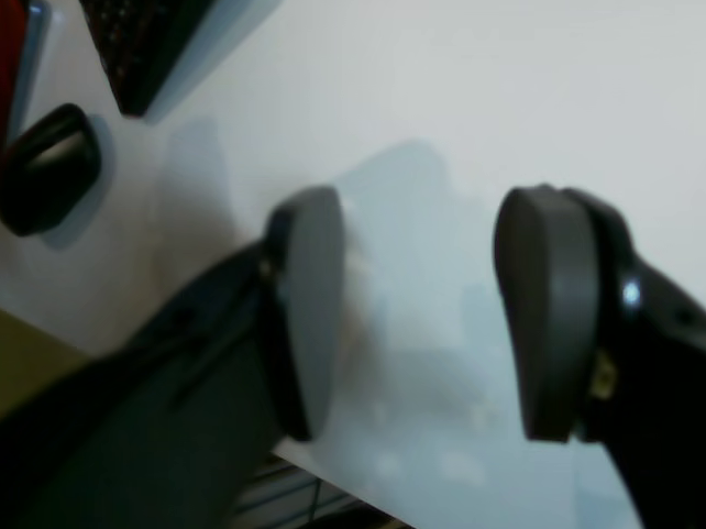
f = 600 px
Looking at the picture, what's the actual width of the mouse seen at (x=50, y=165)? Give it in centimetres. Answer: 5.7
